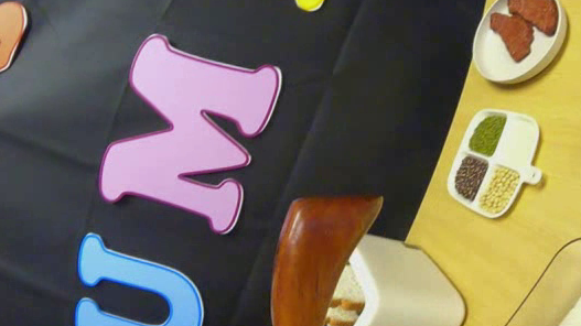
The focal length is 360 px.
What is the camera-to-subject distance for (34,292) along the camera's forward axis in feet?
2.077

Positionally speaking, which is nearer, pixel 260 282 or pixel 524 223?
pixel 524 223

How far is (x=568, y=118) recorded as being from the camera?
13.01 inches

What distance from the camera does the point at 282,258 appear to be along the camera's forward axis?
102 mm

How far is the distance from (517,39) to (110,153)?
0.767m

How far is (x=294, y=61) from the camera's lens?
0.665m

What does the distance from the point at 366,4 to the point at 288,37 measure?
0.192 meters

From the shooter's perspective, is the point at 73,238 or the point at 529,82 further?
the point at 73,238

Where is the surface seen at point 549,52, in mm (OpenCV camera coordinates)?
(340, -174, 353)

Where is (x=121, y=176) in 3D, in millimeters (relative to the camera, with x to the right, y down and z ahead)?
(-342, 28, 658)

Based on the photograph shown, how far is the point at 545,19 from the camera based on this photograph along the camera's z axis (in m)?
0.363

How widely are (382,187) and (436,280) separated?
1.008ft

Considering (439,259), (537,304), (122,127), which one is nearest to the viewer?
(537,304)

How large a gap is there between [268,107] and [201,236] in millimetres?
322

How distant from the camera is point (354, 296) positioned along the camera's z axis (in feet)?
1.340

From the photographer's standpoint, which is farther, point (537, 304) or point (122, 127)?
point (122, 127)

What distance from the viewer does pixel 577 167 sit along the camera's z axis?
0.304 meters

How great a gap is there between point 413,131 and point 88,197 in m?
0.703

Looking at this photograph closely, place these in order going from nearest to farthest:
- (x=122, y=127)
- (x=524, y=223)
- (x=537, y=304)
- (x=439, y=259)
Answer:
(x=537, y=304) < (x=524, y=223) < (x=439, y=259) < (x=122, y=127)

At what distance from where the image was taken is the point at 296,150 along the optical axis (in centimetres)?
68.4

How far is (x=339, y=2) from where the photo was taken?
66.1cm

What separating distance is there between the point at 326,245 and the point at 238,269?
65.5cm

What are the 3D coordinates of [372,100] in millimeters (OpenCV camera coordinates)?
(163, -144, 688)
